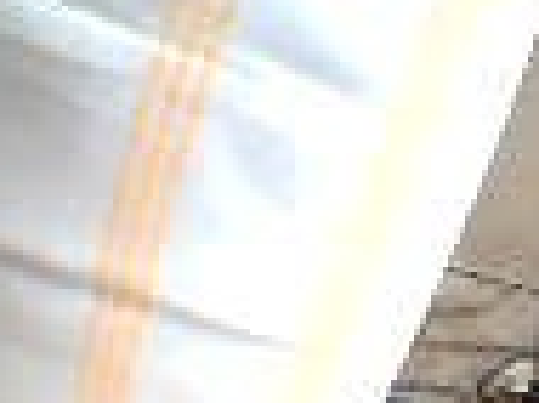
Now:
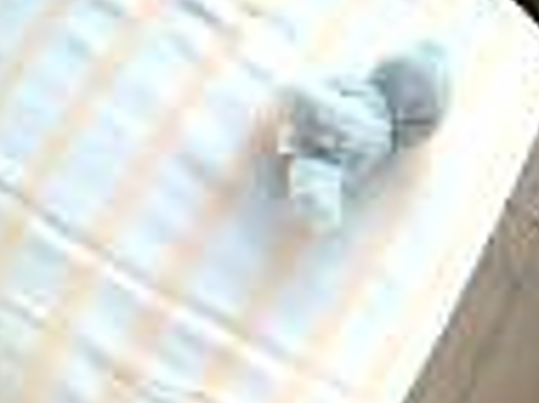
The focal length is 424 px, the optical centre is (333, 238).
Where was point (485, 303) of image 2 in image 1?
hidden
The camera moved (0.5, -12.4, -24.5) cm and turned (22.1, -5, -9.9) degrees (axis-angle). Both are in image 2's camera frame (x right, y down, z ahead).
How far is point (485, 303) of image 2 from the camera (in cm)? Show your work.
Match in image 1: hidden, so can't triangulate
Depth ≈ 127.2 cm
